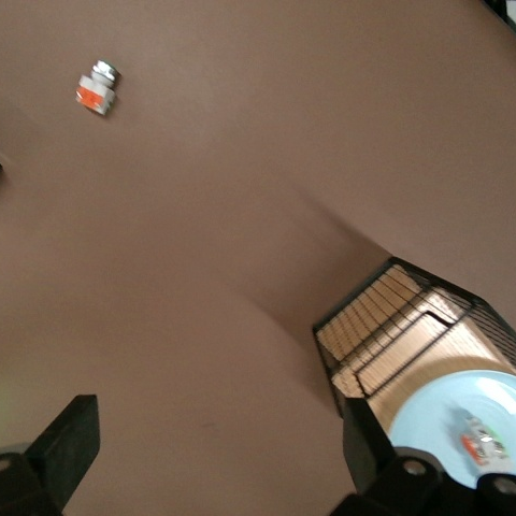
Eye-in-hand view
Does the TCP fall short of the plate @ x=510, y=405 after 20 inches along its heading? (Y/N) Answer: N
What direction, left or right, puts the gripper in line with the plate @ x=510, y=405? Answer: right
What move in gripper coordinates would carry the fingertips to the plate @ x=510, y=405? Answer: 11.5 inches to the right, 4.6 inches down and 10.7 inches forward
